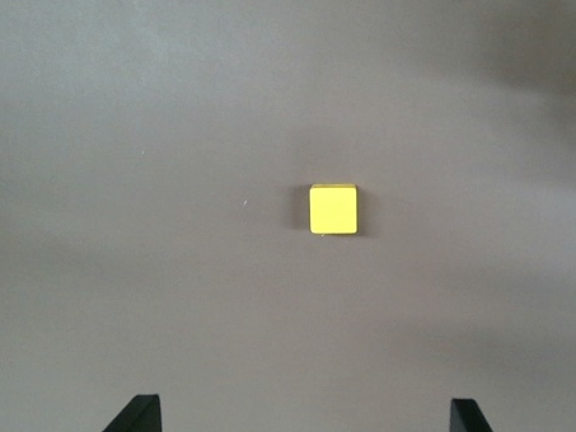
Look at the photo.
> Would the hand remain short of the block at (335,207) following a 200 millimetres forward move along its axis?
Yes
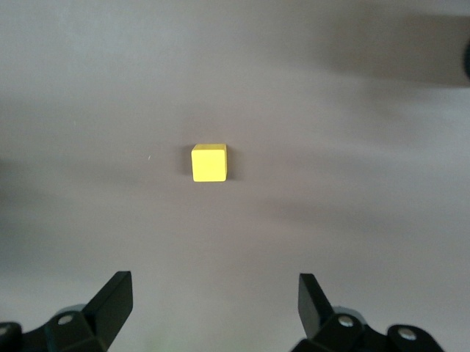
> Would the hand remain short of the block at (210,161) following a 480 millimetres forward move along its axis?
No
